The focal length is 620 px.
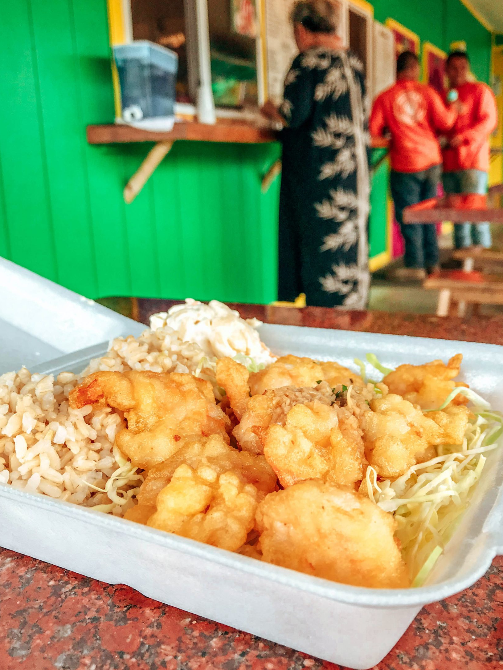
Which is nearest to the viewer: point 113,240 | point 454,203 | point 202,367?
point 202,367

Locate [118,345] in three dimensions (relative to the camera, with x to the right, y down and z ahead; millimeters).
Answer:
(-193, 15, 896)

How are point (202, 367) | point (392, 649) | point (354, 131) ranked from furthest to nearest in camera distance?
point (354, 131) > point (202, 367) > point (392, 649)

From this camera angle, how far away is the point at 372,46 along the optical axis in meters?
5.04

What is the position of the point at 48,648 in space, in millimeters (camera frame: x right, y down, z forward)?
(-177, 273, 543)

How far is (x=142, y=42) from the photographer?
216 cm

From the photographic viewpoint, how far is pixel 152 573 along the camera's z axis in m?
0.53

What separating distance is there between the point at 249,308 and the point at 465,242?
3.93 m

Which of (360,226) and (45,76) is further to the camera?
(360,226)

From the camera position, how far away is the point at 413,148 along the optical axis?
4596 mm

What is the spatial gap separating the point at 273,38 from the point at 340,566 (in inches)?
141

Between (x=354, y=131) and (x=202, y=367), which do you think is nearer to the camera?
(x=202, y=367)

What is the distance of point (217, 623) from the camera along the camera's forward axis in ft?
1.86

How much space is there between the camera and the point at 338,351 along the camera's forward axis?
3.43 feet

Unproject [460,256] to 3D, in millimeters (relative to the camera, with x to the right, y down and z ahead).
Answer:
(1285, -485, 3823)

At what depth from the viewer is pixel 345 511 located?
496 millimetres

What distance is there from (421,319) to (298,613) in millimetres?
1092

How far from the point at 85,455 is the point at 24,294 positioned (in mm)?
656

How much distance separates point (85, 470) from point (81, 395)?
0.09m

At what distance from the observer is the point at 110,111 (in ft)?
7.80

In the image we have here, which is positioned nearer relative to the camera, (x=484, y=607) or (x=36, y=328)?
(x=484, y=607)

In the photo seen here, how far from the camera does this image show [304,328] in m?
1.12

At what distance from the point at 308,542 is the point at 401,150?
456 cm
